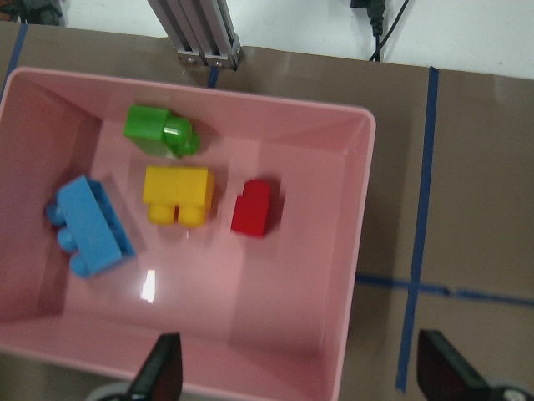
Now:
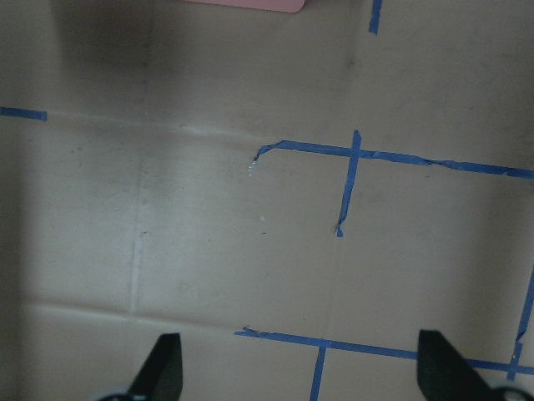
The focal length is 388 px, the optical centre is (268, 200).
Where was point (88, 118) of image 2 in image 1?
out of view
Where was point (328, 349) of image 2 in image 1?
out of view
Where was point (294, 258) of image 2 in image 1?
out of view
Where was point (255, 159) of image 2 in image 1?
out of view
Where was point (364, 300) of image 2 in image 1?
out of view
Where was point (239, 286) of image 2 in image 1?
out of view
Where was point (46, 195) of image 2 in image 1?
out of view
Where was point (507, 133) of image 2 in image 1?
out of view
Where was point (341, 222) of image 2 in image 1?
out of view
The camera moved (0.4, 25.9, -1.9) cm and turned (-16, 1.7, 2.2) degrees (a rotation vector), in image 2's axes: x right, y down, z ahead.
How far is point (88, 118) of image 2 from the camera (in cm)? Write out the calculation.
Same point in image 1: out of view, so can't triangulate
Depth by eye ≈ 46.6 cm
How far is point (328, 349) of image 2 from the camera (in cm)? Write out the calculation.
Same point in image 1: out of view, so can't triangulate
Depth by eye ≈ 49.3 cm
